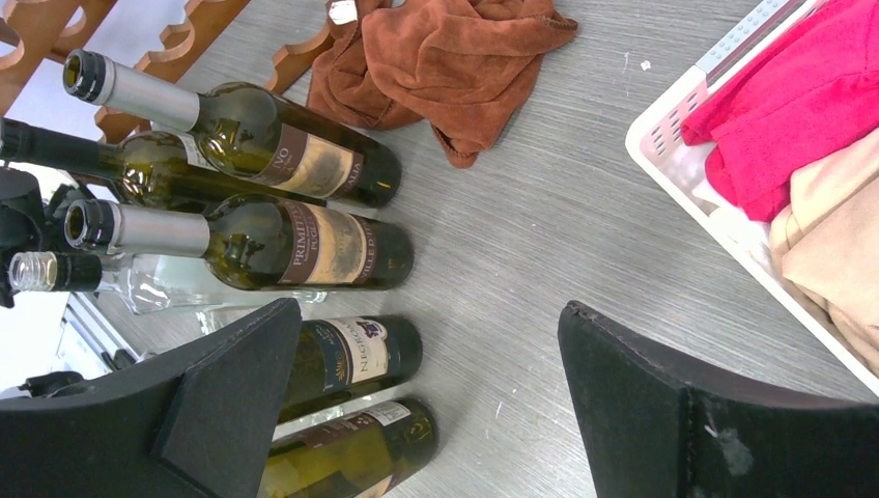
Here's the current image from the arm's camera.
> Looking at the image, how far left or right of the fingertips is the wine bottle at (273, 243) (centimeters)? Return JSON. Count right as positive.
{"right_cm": -11.1}
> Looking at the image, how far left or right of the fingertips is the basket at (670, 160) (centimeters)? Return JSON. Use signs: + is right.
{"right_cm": 19.0}
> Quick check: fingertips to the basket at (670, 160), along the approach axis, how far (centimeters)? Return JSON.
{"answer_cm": 19.9}
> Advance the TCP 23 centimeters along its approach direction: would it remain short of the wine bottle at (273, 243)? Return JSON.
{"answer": false}
